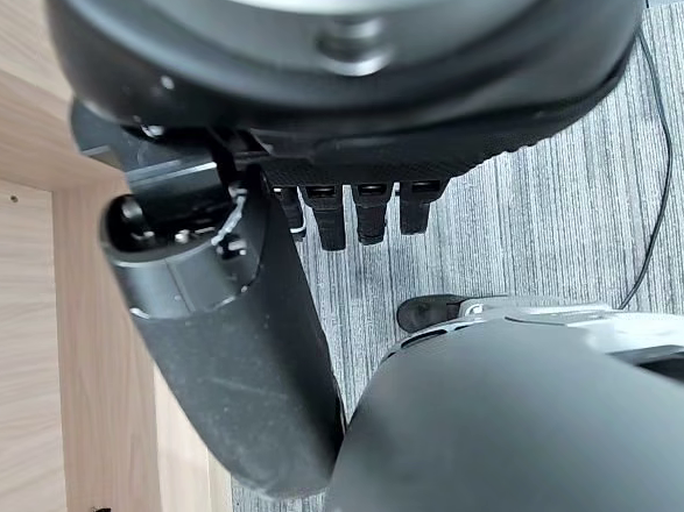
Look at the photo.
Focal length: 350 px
[request] Find the distance between the spot at pixel (438, 304) and the camera.
1: 328 mm
2: 561 mm
3: 959 mm
[reply] 2
[request] Pick the farther one: the spot at pixel (510, 142) or the spot at pixel (677, 311).
1: the spot at pixel (677, 311)
2: the spot at pixel (510, 142)
[reply] 1
[request] camera to the spot at pixel (660, 270) distance pls
1: 519 mm
2: 301 mm
[reply] 1
[request] Depth of the spot at pixel (322, 270) from the viewer?
1: 2571 mm
2: 1271 mm
3: 311 mm
4: 628 mm
[reply] 4
[request] What's the depth to the spot at pixel (281, 164)?
1: 208 mm
2: 70 mm
3: 41 mm
4: 121 mm
[reply] 2
[request] The spot at pixel (530, 395) is how far from the camera?
1: 34 mm
2: 121 mm
3: 65 mm
[reply] 3
[request] Can you estimate how far the spot at pixel (322, 270) is from the spot at pixel (281, 164)?
1: 812 mm
2: 560 mm
[reply] 2
